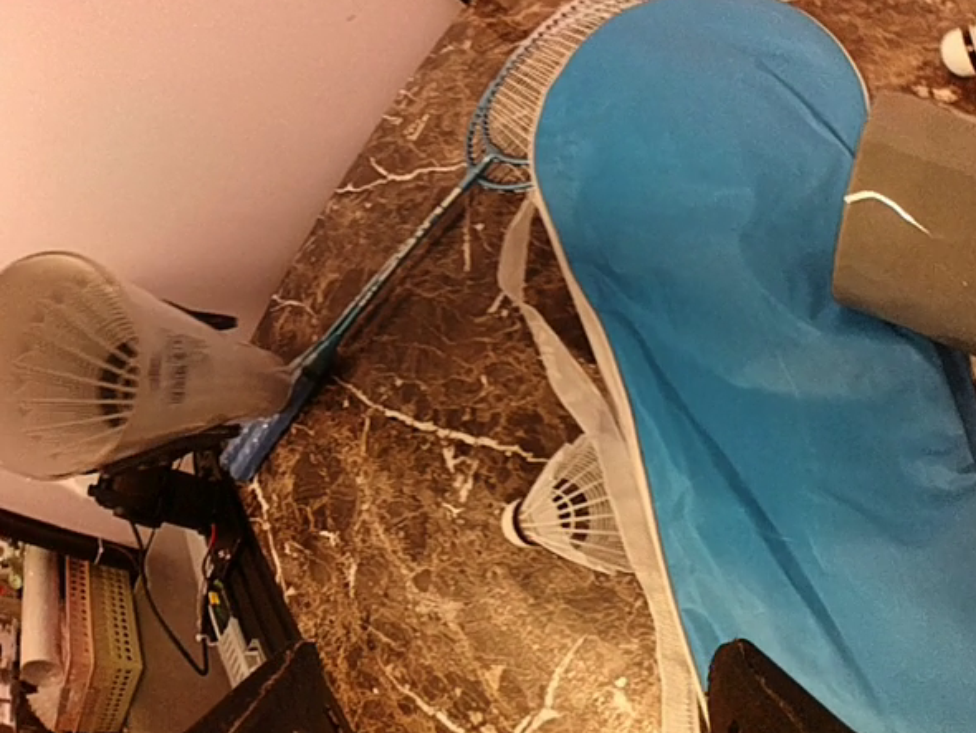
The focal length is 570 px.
[request] How much further along its pointing direction must the tool tip go to reach the level of the white shuttlecock @ <564, 518>?
[reply] About 5.4 in.
[request] Which direction and how far sideways to align the fingertips with the white shuttlecock @ <564, 518>?
[reply] 0.8 in right.
